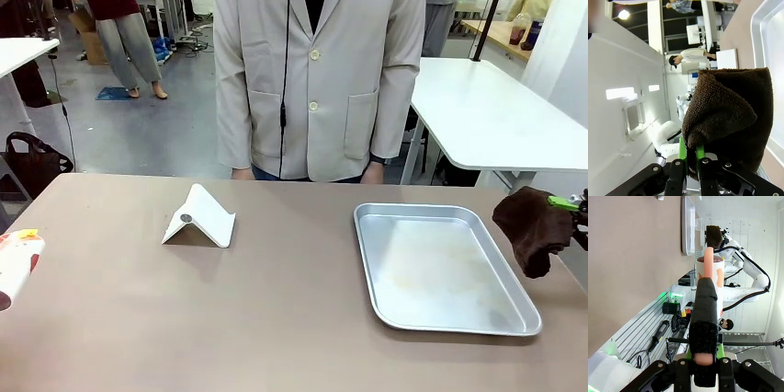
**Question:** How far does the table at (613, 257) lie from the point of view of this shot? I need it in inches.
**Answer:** It's 10.4 in away.

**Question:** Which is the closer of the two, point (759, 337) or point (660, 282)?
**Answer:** That's point (660, 282).

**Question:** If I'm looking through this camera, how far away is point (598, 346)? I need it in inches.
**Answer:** Its depth is about 8.8 in.

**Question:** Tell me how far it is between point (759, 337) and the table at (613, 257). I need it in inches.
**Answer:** Estimated: 180.3 in.

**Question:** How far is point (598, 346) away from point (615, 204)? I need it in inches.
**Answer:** About 10.8 in, straight-line.

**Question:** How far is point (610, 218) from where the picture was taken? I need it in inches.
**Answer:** Approximately 9.2 in.

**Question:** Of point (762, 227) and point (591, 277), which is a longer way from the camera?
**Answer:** I think point (762, 227).

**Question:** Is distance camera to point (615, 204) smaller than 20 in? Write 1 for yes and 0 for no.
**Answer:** 1

